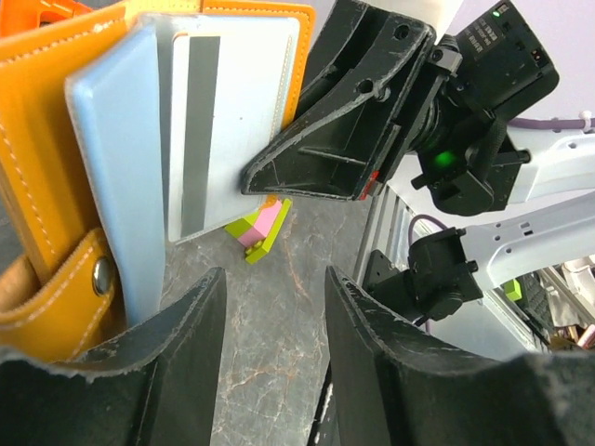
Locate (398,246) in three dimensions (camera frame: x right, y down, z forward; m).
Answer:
(0.172, 0.040, 0.695)

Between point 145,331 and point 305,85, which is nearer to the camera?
point 145,331

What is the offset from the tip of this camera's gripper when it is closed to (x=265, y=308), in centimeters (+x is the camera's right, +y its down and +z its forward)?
(-2.6, 7.2, 27.5)

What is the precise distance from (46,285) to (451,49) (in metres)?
0.22

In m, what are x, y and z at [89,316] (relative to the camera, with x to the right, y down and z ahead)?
(-0.049, 0.022, 0.092)

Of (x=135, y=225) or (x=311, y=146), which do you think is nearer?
(x=135, y=225)

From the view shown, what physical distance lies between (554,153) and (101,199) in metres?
0.34

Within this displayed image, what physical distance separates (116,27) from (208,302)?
75mm

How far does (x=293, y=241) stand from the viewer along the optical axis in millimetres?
512

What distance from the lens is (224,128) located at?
16.2 cm

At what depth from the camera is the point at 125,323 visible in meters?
0.12

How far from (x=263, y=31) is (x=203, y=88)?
33 millimetres

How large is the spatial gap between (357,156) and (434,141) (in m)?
0.10

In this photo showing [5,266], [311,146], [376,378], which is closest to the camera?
[376,378]

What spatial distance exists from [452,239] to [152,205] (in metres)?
0.42

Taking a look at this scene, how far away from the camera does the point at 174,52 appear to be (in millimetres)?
128

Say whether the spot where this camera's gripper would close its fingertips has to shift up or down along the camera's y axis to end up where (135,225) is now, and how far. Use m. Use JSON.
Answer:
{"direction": "up", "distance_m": 0.018}

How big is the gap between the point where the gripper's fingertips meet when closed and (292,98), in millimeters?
88

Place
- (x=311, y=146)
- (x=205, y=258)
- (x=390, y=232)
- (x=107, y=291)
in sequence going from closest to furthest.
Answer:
(x=107, y=291)
(x=311, y=146)
(x=205, y=258)
(x=390, y=232)

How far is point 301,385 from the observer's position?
15.97 inches

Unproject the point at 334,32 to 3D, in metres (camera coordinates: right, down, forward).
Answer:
(0.020, -0.103, 0.219)

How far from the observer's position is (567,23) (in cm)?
57.1

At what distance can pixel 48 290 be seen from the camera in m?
0.08

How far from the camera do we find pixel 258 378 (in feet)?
1.23

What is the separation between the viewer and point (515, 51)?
0.25 meters

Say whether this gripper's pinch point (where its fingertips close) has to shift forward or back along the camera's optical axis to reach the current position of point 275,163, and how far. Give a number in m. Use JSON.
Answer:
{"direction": "forward", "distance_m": 0.042}

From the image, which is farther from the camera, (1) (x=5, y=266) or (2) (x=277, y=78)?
(1) (x=5, y=266)
